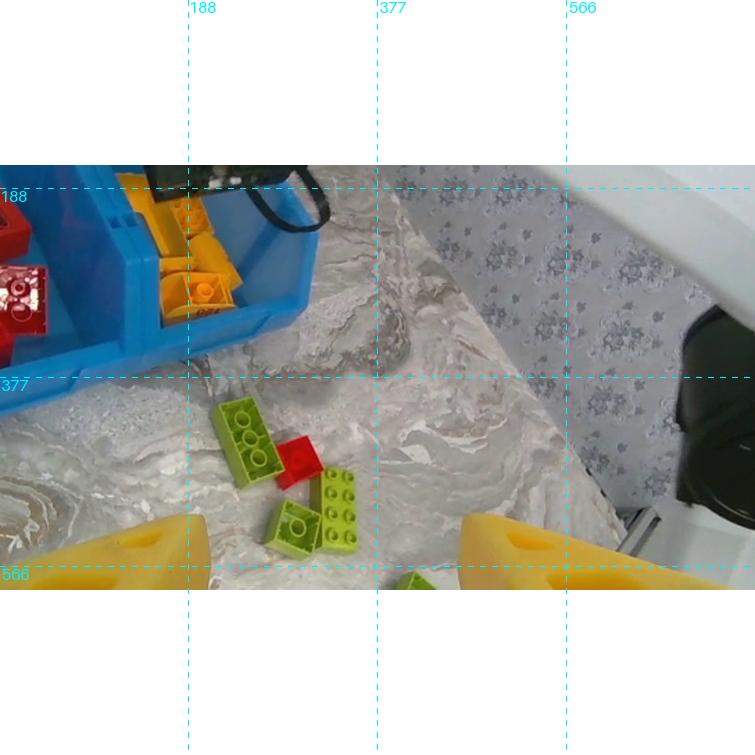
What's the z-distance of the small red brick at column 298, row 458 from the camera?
16.7 inches

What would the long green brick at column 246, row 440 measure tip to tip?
2.6 inches

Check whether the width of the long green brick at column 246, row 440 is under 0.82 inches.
no

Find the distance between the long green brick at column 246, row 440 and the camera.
16.6 inches

